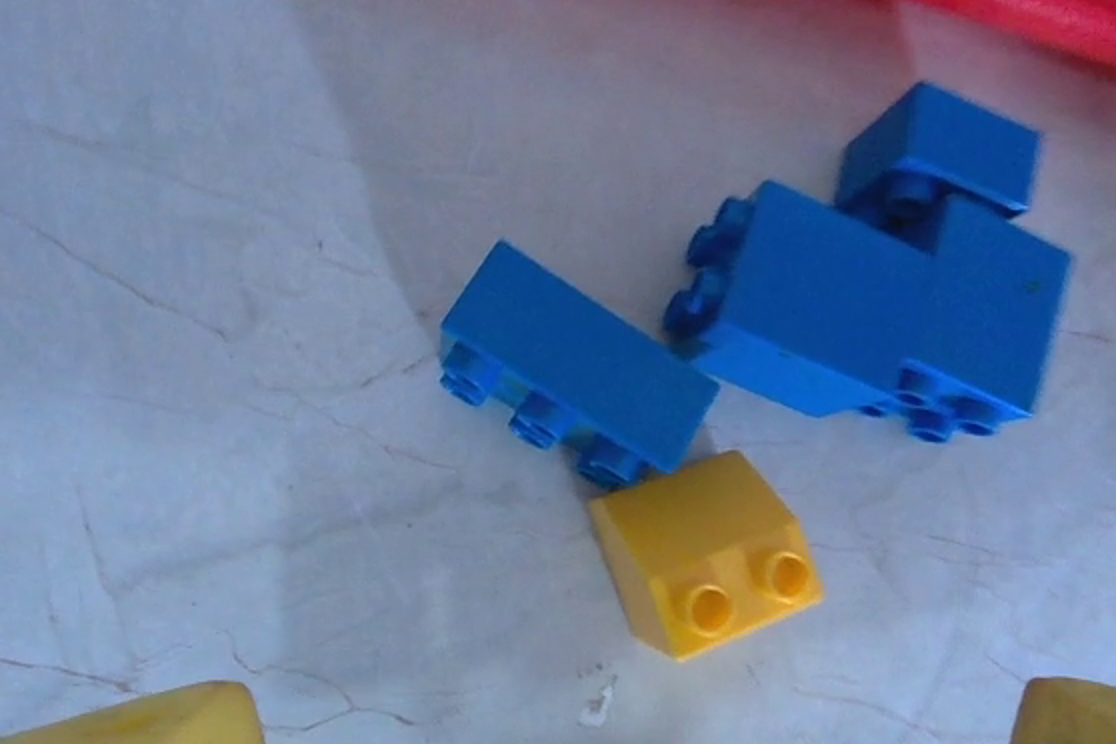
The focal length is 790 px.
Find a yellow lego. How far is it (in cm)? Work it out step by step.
Position in the image: (705, 553)
Opposite edges: (617, 587), (795, 520)
Size in pixels = sqrt((795 - 617)^2 + (587 - 520)^2) = 190 px
True size ≈ 3.8 cm
Distance from the camera = focal length * true size / size in pixels = 790 * 3.8 / 190 = 15.8 cm
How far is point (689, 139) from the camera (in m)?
0.183
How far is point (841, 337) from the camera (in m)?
0.151
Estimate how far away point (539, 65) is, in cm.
17.6
